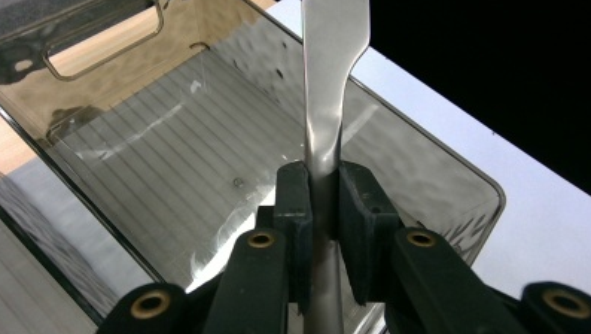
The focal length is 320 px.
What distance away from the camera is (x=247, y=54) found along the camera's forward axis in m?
0.262

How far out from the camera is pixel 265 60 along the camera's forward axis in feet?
0.821

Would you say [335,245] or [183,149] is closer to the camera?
[335,245]

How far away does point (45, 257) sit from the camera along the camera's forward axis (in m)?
0.126

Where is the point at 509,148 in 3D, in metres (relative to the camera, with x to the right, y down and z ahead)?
(0.196, -0.017, 0.294)

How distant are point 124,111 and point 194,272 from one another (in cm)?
13.8

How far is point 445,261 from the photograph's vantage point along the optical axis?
6.3 cm

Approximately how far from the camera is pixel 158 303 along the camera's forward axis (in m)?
0.059

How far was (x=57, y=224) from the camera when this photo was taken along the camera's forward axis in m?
0.201

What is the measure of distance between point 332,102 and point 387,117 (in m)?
0.110

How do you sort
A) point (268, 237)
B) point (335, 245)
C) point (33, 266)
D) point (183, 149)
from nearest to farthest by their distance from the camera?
point (268, 237) → point (335, 245) → point (33, 266) → point (183, 149)

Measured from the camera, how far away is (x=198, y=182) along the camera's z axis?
23.2cm

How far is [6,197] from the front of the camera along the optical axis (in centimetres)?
15.5

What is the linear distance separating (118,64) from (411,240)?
0.253 m

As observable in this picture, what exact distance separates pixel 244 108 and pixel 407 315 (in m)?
0.226

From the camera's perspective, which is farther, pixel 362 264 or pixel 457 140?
pixel 457 140

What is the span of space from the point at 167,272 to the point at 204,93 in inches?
5.69

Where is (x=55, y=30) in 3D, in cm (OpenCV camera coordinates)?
(-14.5, -8.3, 19.3)

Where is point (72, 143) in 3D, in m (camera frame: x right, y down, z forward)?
(-0.161, -0.017, 0.230)

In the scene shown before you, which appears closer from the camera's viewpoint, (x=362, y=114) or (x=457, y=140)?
(x=362, y=114)

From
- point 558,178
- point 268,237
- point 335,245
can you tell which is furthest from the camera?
point 558,178

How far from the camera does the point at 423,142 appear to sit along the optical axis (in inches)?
7.66

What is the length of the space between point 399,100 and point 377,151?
0.099m
